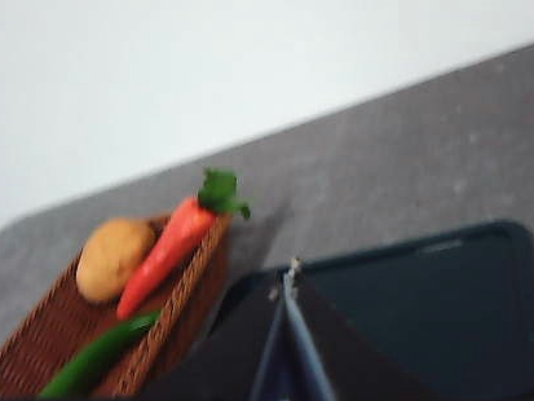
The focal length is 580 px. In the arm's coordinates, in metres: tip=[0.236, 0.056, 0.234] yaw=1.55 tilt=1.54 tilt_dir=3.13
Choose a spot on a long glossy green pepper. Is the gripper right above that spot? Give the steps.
Long glossy green pepper: at (83, 373)
Where the gripper would land: below the picture
Error right in the picture ≈ -0.253 m
Error up in the picture ≈ 0.277 m
Picture right, in the arm's axes = (cos(yaw), sin(yaw)) = (cos(1.55), sin(1.55)) = (0.021, 1.000)
Picture up, in the arm's axes = (-sin(yaw), cos(yaw)) = (-1.000, 0.021)
Move = error right × picture right + error up × picture up = -0.253 × (0.021, 1.000) + 0.277 × (-1.000, 0.021) = (-0.282, -0.247) m
Goal = tip + move = (0.236, 0.056) + (-0.282, -0.247) = (-0.046, -0.191) m
Length of the move = √((-0.282)² + (-0.247)²) = 0.375 m
Lined up (within 0.02 m)? 0.375 ≥ 0.02, so no
